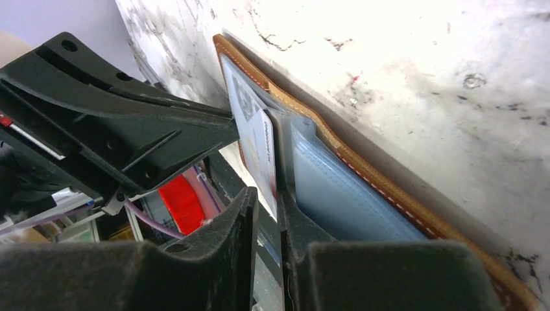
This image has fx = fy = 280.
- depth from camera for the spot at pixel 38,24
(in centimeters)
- About 48.9 centimeters.
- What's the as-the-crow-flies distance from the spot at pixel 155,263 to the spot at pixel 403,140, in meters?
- About 0.068 meters.
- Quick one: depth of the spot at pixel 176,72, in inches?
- About 12.2 inches.
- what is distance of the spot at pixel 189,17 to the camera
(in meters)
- About 0.189 meters.
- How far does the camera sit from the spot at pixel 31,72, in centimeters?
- About 14.5 centimeters.
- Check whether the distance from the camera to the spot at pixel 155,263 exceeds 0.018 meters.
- Yes.
